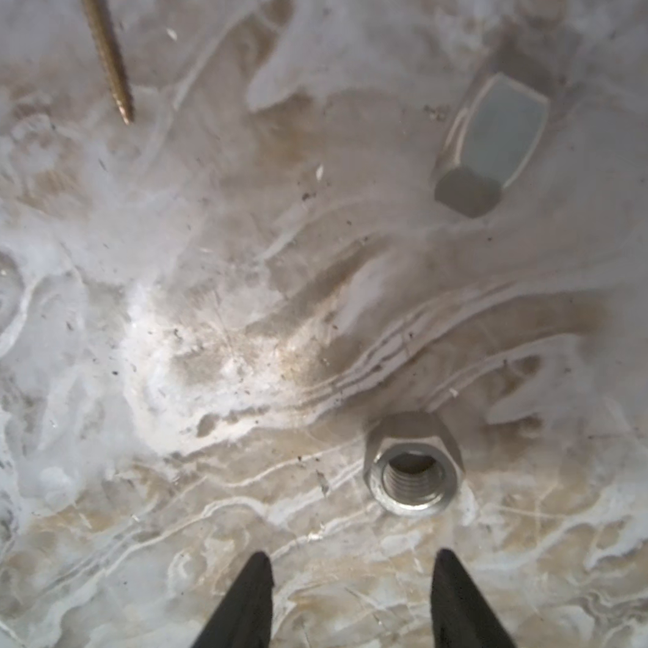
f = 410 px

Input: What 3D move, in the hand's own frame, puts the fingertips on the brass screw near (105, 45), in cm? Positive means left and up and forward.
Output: 5.2, 10.1, 4.6
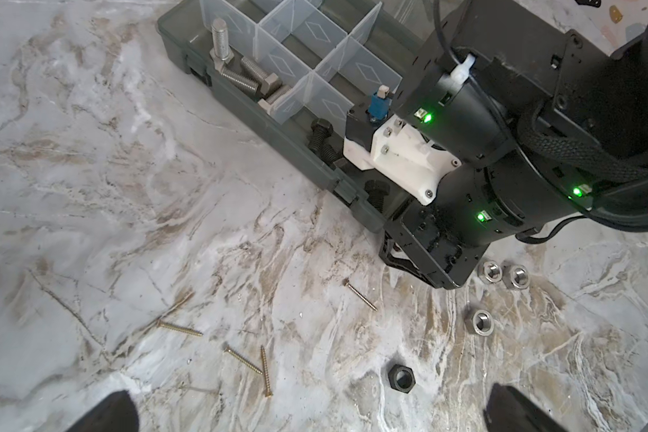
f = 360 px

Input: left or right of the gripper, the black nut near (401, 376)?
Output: right
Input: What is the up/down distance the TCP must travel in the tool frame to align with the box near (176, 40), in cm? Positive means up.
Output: 6.7
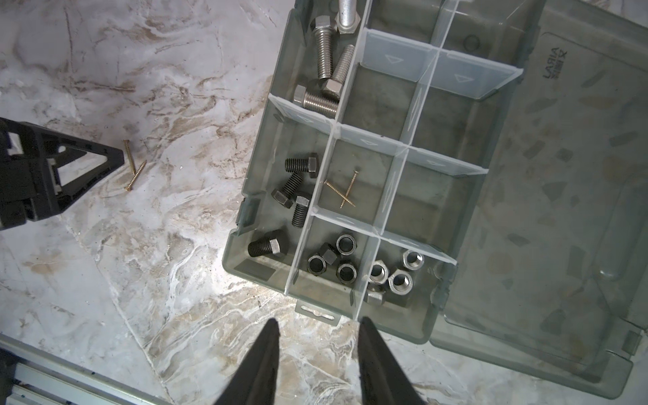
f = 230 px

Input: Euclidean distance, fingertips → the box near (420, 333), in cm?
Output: 16.0
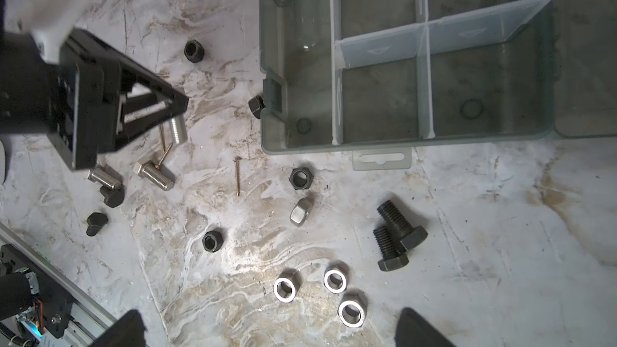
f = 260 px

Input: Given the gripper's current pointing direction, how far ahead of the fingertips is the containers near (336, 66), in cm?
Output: 15.4
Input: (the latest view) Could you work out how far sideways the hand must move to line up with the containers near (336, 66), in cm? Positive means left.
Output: -5.3
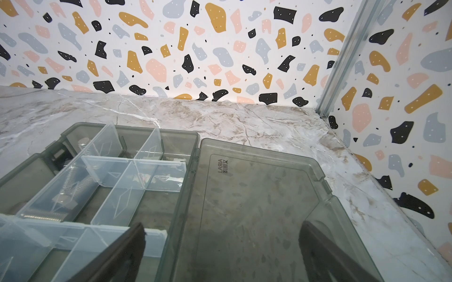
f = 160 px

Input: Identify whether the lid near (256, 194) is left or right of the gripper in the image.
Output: right
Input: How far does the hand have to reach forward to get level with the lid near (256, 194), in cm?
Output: 10.9
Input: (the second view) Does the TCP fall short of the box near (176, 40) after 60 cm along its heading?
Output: no
